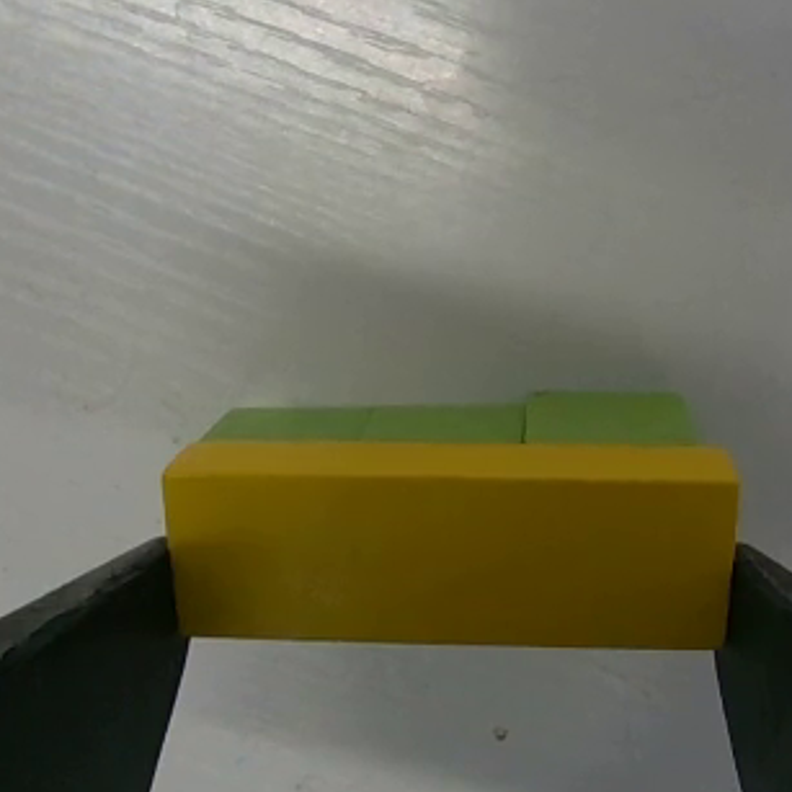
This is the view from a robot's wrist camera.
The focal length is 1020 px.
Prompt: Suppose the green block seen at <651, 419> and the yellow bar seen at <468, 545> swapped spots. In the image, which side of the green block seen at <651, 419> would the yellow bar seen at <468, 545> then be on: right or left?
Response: Right

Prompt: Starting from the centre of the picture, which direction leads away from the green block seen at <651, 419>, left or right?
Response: Left

